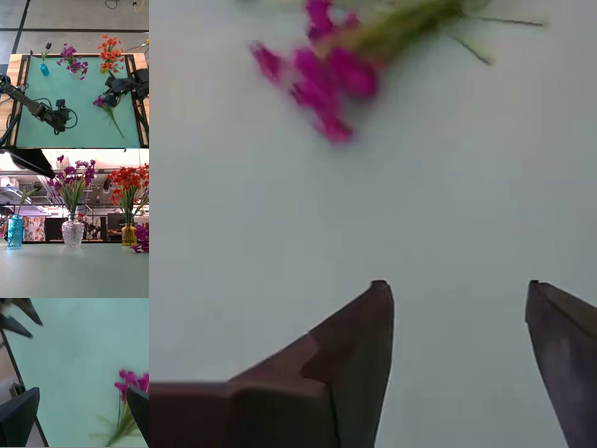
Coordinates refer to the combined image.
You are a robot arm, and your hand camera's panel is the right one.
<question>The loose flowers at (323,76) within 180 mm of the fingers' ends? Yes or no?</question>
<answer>no</answer>
